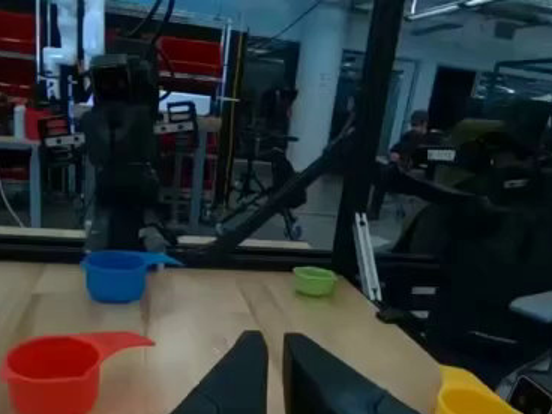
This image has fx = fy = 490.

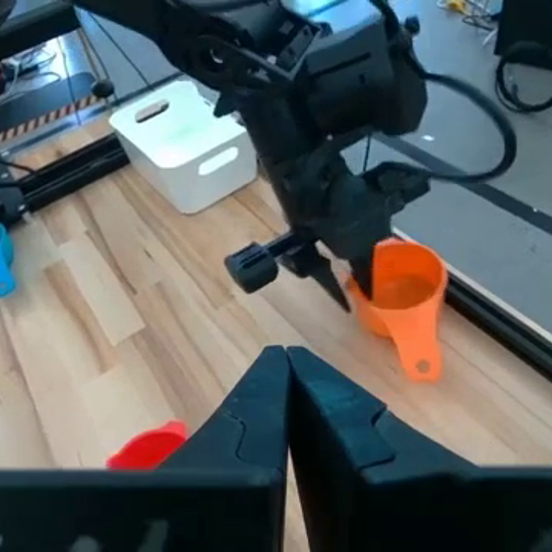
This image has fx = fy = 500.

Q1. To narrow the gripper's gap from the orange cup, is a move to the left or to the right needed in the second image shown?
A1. right

